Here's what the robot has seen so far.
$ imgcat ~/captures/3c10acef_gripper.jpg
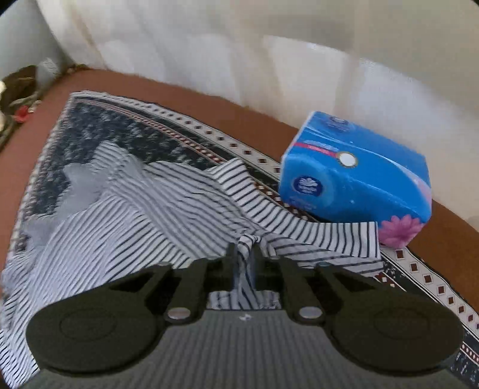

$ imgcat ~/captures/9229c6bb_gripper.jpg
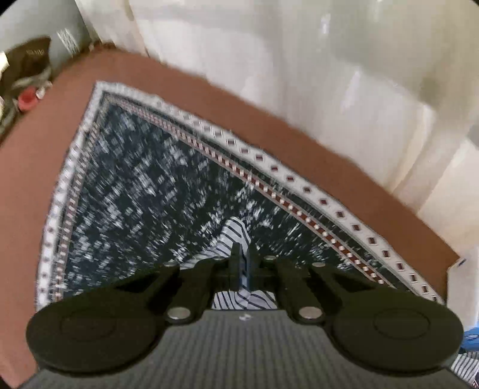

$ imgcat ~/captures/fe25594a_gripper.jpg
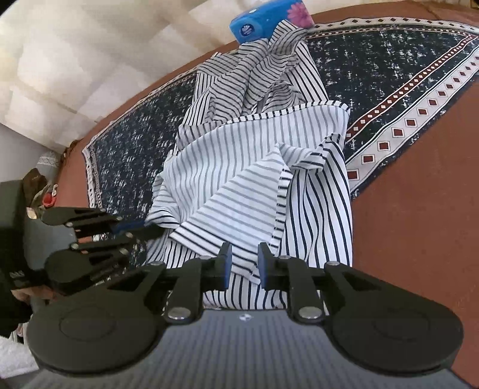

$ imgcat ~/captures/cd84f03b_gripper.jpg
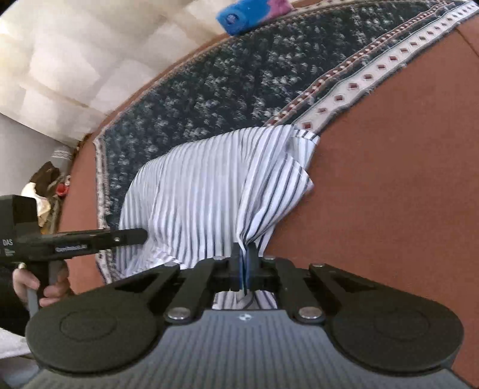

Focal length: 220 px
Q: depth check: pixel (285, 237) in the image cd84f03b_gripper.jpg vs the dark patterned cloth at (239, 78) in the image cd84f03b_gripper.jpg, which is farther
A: The dark patterned cloth at (239, 78) in the image cd84f03b_gripper.jpg.
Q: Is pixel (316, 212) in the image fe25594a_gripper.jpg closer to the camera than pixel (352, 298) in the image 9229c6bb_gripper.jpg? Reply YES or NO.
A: NO.
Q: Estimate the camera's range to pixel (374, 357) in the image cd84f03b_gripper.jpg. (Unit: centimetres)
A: 3.7 centimetres.
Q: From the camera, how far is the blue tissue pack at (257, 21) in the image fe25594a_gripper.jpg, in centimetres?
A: 24.5 centimetres.
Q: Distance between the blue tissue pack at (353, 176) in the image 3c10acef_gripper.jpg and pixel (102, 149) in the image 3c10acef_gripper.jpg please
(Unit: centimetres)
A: 33.2 centimetres.
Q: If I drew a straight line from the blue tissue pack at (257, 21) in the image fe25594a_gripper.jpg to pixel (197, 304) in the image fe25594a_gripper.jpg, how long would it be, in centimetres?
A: 34.8 centimetres.
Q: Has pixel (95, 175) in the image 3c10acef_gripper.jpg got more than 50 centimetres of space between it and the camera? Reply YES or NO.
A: NO.
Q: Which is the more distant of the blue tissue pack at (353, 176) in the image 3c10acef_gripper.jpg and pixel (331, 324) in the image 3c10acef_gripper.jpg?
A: The blue tissue pack at (353, 176) in the image 3c10acef_gripper.jpg.
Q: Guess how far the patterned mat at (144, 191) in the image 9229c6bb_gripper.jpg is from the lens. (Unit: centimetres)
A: 19.2 centimetres.
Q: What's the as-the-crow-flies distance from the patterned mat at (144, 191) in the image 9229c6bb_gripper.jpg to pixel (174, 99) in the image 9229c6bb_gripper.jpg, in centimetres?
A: 13.7 centimetres.
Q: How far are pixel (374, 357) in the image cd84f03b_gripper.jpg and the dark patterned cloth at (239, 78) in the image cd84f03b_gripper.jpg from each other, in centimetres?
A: 31.9 centimetres.
